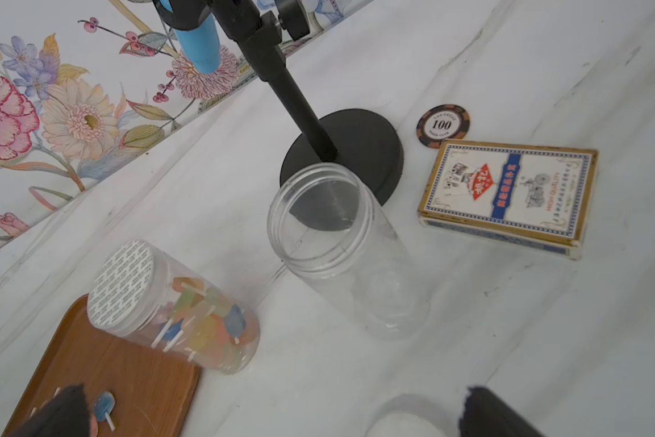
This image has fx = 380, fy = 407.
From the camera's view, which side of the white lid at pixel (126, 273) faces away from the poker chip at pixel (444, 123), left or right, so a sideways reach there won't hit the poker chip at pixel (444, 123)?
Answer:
left
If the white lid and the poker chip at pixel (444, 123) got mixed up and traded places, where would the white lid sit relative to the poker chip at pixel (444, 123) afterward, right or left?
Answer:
right
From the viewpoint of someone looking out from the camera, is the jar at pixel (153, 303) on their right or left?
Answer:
left
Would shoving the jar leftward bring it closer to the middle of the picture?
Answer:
no
